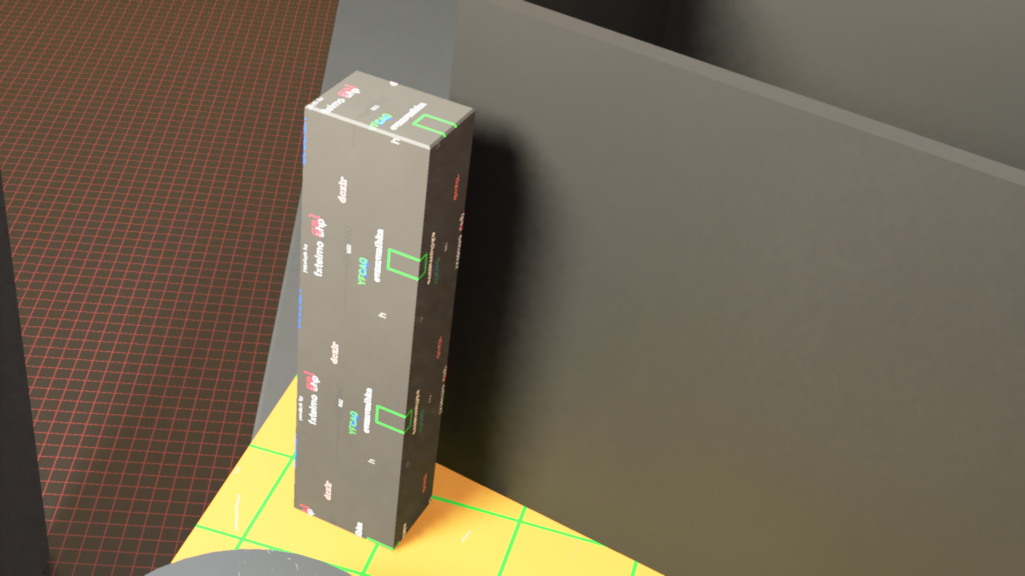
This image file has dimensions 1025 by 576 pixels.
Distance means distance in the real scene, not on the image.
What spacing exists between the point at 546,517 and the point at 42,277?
1743 millimetres

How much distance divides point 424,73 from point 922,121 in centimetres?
39.3

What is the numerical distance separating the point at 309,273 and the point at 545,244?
8.9 cm

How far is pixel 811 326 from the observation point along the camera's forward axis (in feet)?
1.477

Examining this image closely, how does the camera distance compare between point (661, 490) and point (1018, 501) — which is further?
point (661, 490)

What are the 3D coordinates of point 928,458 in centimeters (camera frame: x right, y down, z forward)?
(14.4, 5.9, 45.1)

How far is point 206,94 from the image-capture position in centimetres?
267.7

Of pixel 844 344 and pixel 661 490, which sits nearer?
pixel 844 344

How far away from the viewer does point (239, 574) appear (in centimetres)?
45.5

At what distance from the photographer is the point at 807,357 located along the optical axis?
0.457 meters

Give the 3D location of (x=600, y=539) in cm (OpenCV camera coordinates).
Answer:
(3.7, 10.7, 55.2)

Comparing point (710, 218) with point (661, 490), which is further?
point (661, 490)

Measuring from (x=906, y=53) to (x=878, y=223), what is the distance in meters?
0.195

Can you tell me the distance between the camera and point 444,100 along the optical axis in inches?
17.84

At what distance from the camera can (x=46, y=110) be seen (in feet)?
8.366

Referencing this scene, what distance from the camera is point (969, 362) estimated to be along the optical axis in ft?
1.399

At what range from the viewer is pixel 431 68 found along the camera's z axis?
35.45 inches
